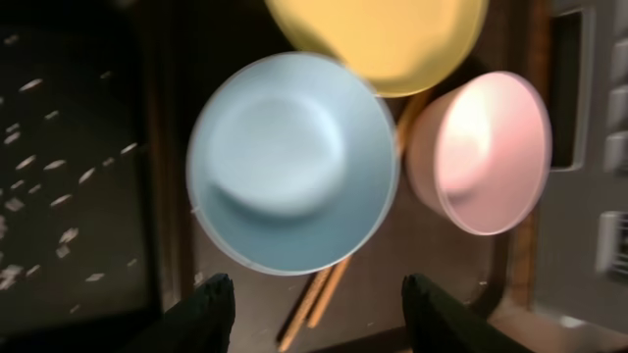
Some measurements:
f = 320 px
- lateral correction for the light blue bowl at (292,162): left
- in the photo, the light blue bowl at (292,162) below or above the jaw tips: above
